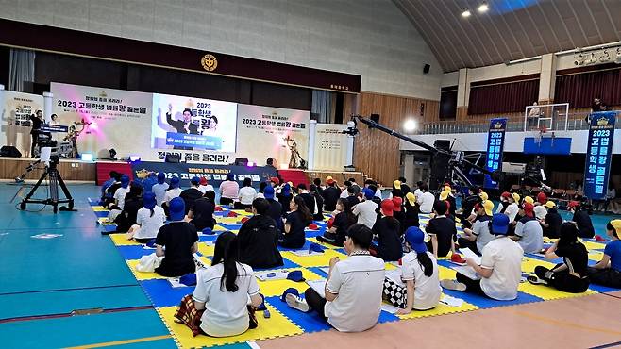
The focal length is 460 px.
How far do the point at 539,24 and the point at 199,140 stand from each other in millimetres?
17199

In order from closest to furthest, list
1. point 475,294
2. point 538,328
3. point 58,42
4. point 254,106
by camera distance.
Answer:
1. point 538,328
2. point 475,294
3. point 58,42
4. point 254,106

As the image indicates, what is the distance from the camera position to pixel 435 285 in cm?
484

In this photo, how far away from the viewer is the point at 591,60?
21.3 meters

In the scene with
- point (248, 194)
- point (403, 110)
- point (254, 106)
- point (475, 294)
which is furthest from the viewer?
point (403, 110)

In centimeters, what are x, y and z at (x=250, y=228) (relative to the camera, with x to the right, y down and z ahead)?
(-79, 71, 610)

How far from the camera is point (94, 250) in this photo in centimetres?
680

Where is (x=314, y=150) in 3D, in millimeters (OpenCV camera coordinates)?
(223, -1264, 24328)

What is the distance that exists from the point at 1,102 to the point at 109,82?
4575 millimetres

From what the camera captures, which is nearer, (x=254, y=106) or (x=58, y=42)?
(x=58, y=42)

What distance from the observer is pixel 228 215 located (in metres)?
11.0

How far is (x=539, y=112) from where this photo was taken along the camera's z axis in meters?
21.1

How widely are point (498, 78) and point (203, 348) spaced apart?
25794mm

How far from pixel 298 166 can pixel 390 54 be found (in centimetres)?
884

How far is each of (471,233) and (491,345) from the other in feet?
14.8

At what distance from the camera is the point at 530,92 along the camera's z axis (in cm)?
2419

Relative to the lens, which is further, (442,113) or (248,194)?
(442,113)

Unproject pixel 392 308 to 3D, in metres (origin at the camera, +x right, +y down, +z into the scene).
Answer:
(0.85, 1.41, 4.85)

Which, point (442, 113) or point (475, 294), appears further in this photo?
point (442, 113)

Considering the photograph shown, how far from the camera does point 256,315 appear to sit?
14.6 ft

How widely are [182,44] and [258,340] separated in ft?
64.3

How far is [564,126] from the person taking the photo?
1933 cm

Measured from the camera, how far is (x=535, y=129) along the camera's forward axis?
67.4 ft
